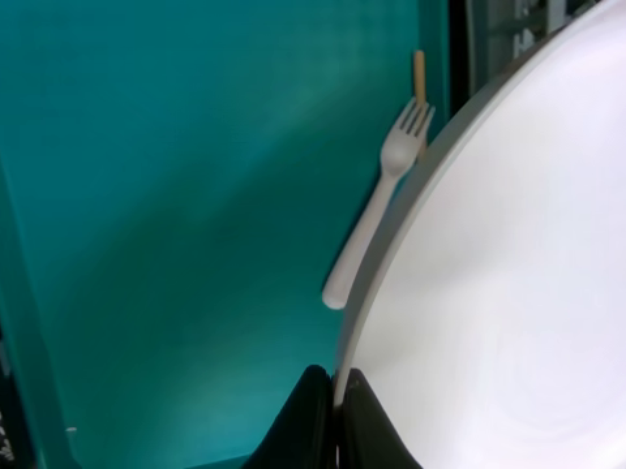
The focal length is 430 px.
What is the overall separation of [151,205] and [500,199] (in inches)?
9.48

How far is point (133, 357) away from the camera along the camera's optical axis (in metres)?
0.300

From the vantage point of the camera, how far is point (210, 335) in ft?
1.005

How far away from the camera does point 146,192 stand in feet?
0.921

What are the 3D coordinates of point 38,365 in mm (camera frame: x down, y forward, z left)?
(86, 284, 180)

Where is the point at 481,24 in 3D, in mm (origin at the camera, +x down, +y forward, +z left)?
(-131, 258, -105)

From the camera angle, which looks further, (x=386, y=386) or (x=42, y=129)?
(x=42, y=129)

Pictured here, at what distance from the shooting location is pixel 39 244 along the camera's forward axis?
0.275 meters

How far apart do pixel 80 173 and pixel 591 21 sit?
27.8 centimetres

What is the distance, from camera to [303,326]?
317 millimetres

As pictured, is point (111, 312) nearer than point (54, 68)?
No

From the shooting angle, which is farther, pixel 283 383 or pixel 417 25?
pixel 283 383

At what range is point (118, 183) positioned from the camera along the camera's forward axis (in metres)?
0.276

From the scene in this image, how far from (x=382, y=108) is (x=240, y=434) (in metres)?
0.265

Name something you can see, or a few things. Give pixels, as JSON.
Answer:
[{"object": "fork", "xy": [371, 214]}]

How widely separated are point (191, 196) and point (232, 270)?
58 mm

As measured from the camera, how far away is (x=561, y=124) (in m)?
0.092

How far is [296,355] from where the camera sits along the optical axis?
32.0 cm
